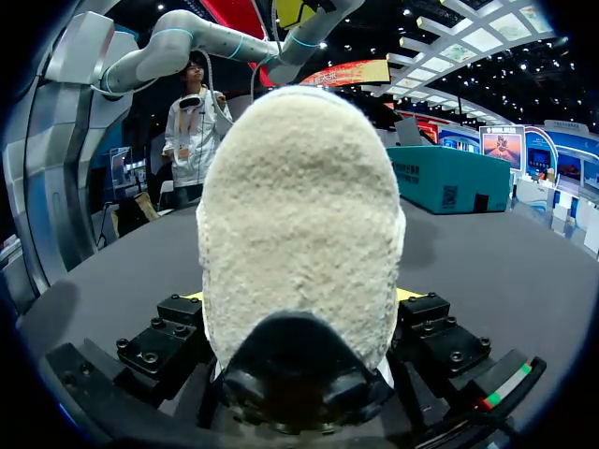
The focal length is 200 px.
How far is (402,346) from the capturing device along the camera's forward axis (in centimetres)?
6.2

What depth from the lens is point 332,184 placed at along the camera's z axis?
2.14 inches

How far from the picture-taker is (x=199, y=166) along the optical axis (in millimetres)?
1151

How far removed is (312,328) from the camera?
47mm

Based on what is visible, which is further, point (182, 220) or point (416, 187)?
point (416, 187)

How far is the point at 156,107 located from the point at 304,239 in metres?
4.068

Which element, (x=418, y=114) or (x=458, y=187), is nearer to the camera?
(x=458, y=187)

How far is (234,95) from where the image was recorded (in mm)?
2369

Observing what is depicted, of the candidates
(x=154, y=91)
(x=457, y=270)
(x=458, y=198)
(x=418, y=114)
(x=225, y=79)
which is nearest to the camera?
(x=457, y=270)

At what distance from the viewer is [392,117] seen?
231.1 cm

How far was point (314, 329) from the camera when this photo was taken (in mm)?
47

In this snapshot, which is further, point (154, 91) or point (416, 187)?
point (154, 91)

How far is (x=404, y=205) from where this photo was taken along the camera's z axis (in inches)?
16.49

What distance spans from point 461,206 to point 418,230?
181 millimetres

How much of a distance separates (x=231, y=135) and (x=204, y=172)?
4.306 ft

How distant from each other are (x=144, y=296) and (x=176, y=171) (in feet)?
4.022

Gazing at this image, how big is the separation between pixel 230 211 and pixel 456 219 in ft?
1.354

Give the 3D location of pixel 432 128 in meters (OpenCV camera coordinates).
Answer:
(3.730, -2.505, 4.450)

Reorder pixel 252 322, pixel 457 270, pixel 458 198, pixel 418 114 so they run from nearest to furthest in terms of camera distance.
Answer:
pixel 252 322 → pixel 457 270 → pixel 458 198 → pixel 418 114

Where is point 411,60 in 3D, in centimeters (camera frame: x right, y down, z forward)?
(287.0, -413.8, 348.3)

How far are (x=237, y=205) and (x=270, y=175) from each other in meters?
0.013

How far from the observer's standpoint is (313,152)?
0.174 feet

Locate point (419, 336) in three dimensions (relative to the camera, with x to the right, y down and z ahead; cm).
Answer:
(4.2, 4.4, 5.3)
